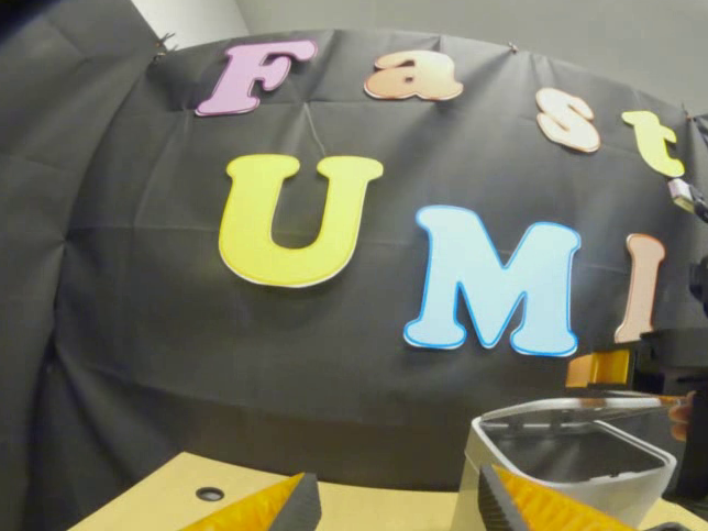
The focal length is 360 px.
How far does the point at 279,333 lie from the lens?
0.71 m

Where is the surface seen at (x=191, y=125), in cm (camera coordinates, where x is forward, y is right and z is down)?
(84.8, -45.9, -46.2)

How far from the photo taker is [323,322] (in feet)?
2.32

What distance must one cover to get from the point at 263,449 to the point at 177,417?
0.789 feet

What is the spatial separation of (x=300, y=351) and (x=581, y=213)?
0.74 metres

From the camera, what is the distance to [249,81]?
870 millimetres

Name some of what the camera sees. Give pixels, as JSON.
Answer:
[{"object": "garbage bin", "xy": [549, 465]}]

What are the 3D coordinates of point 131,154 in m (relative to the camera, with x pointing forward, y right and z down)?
(0.856, -0.668, -0.407)

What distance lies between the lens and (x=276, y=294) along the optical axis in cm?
72.6

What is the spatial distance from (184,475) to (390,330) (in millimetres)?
597

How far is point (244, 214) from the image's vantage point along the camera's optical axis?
76.6 centimetres

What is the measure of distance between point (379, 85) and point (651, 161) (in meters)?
0.81

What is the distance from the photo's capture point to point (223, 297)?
737mm

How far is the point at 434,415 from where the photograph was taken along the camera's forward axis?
2.154 feet

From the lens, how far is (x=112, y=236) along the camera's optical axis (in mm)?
808

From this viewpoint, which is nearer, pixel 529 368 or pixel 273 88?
pixel 529 368

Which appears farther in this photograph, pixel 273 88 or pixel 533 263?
pixel 273 88
